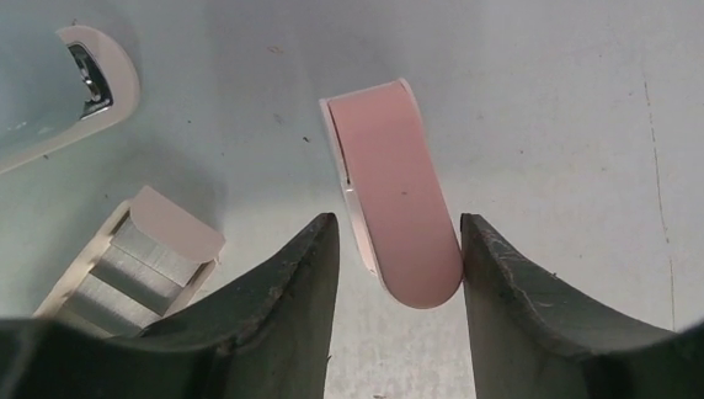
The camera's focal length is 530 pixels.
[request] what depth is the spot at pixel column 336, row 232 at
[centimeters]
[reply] The spot at pixel column 336, row 232 sits about 16.6 cm away.
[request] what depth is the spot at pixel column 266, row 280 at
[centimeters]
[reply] The spot at pixel column 266, row 280 sits about 10.0 cm away.
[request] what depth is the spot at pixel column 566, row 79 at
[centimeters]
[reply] The spot at pixel column 566, row 79 sits about 17.9 cm away.
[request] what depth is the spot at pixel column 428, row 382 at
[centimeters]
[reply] The spot at pixel column 428, row 382 sits about 19.7 cm away.
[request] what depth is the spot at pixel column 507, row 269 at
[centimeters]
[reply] The spot at pixel column 507, row 269 sits about 9.9 cm away.
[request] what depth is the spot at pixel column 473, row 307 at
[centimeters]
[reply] The spot at pixel column 473, row 307 sits about 13.3 cm away.
